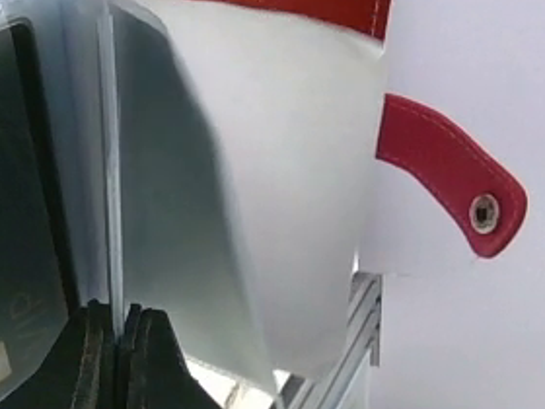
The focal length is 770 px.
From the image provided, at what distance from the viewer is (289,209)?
0.559 feet

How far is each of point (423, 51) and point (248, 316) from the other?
0.439 meters

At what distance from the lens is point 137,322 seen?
131 millimetres

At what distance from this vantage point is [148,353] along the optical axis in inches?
4.44

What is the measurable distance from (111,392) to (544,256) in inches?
21.08

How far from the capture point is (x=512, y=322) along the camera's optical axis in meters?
0.635

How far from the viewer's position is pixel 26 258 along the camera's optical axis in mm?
159

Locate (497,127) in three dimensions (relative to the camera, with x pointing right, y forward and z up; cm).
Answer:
(15.8, 57.8, 5.5)

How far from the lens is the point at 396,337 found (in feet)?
2.228

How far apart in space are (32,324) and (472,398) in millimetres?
575

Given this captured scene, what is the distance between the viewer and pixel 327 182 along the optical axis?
17.4cm

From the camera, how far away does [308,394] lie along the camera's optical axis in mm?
538

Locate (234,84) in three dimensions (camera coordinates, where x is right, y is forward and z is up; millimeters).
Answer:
(-8, 157, 24)

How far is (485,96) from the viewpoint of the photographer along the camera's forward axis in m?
0.572

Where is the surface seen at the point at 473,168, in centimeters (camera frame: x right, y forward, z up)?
(5.0, 20.4, 0.9)
